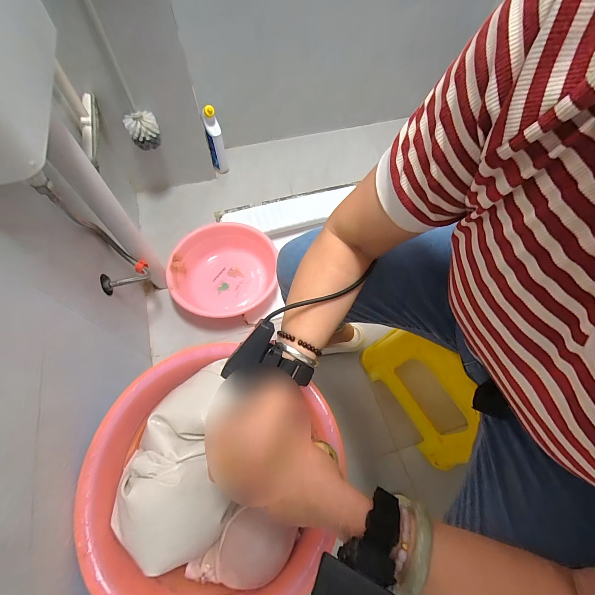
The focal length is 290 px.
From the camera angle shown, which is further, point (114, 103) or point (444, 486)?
point (114, 103)

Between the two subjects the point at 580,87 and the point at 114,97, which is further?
the point at 114,97

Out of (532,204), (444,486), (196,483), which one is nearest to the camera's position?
(532,204)

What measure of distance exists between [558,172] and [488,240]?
53mm

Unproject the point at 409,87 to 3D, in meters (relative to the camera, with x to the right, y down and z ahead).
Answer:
(0.422, -0.789, 1.103)

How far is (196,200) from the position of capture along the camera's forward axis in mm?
1044

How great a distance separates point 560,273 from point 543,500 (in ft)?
0.864

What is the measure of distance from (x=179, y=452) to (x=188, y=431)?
0.028 m

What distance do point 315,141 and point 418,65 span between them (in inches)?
16.79

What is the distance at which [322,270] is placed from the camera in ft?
1.013

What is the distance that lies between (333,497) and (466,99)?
0.319 meters

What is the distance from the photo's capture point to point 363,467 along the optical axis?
0.705m

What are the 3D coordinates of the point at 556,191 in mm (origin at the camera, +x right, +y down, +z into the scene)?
(141, -58, 160)

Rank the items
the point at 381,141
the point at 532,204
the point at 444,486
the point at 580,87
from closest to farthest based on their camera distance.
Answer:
the point at 580,87 → the point at 532,204 → the point at 444,486 → the point at 381,141

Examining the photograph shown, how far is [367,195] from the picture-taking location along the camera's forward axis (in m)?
0.270

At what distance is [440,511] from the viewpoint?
0.649 meters

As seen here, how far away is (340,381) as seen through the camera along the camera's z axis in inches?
30.52

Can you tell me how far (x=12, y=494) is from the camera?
0.316 metres

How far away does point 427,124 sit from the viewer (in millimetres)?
208

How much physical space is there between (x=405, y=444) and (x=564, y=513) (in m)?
0.446

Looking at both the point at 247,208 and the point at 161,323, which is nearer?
the point at 161,323

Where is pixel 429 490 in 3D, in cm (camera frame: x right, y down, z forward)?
(30.5, 44.4, 67.8)

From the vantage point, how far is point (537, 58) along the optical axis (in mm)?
141
